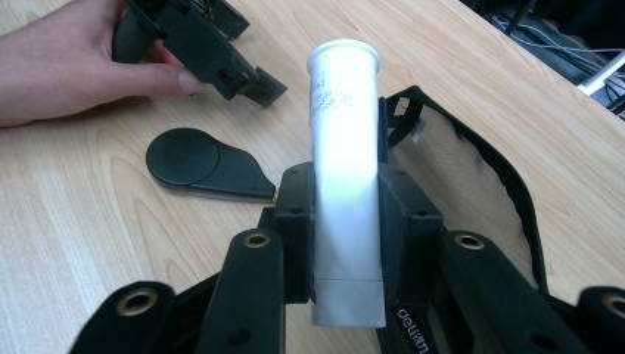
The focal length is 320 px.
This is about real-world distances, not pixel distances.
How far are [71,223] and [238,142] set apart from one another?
0.120 metres

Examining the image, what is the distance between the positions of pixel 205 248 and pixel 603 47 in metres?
2.228

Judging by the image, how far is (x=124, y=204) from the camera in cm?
20.8

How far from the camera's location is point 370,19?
1.241 ft

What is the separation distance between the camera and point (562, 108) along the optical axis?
1.165 ft

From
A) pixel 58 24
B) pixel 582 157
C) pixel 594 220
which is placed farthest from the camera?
pixel 582 157

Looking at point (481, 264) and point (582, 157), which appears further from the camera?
point (582, 157)

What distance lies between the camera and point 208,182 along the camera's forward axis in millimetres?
212

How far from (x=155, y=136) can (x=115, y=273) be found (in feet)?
0.336

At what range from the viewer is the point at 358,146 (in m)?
0.107

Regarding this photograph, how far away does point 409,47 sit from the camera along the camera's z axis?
1.187 feet

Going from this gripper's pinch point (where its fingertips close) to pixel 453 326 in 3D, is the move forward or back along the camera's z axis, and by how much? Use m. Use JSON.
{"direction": "back", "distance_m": 0.049}

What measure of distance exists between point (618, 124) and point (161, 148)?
470mm

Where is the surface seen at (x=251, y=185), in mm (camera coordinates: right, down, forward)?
(-41, 5, 219)

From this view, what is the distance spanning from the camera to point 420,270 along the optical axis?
76mm

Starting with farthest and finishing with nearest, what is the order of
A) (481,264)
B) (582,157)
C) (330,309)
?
(582,157) → (330,309) → (481,264)

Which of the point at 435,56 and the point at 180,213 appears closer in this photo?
the point at 180,213

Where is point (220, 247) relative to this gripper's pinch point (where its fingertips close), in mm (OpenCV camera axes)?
(-67, 36, 92)

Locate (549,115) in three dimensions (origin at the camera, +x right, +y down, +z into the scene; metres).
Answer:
(0.257, -0.067, 0.343)

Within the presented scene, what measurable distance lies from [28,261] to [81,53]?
127 mm

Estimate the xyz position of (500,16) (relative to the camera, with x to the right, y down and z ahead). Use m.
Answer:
(0.976, -0.829, 1.636)

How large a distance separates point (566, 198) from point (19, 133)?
43.7 centimetres

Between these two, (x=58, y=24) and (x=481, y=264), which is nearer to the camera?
(x=481, y=264)

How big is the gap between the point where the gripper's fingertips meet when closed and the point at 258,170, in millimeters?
123

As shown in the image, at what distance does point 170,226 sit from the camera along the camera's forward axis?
20.5cm

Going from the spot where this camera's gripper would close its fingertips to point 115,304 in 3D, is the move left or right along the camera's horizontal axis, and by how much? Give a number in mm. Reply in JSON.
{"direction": "left", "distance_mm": 44}

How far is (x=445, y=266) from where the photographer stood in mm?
67
